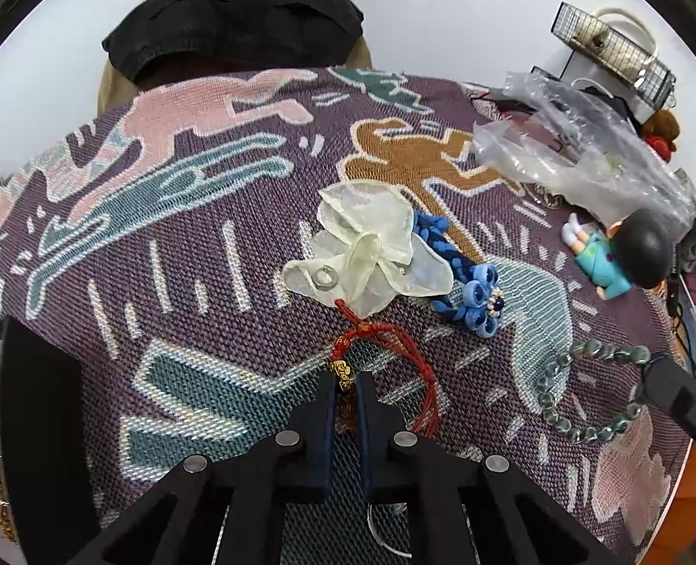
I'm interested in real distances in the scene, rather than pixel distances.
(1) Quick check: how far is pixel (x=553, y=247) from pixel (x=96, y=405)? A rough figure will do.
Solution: about 13 in
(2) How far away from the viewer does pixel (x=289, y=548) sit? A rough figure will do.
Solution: about 3 in
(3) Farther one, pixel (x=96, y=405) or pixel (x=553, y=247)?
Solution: pixel (x=553, y=247)
